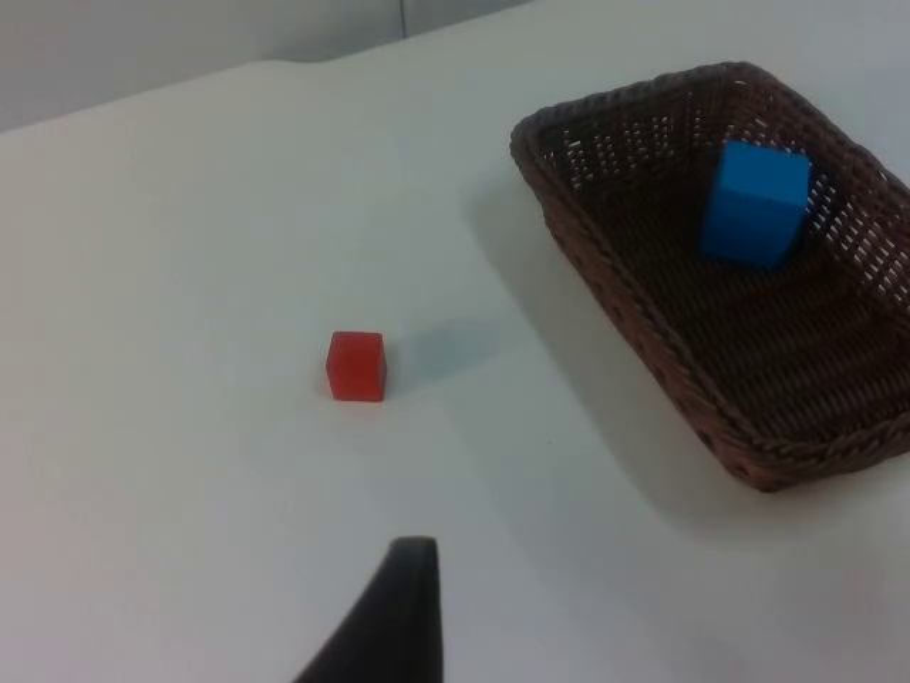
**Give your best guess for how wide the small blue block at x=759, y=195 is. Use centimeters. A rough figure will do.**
The small blue block at x=759, y=195: about 5 centimeters.

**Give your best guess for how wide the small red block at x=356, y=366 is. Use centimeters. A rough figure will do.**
The small red block at x=356, y=366: about 3 centimeters.

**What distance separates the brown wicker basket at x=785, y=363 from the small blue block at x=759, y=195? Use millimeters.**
The distance is about 97 millimeters.

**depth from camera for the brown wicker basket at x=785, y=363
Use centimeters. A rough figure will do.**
About 49 centimeters from the camera.

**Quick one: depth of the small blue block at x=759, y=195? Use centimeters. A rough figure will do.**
Its depth is about 50 centimeters.

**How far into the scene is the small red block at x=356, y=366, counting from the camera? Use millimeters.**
478 millimeters or so.

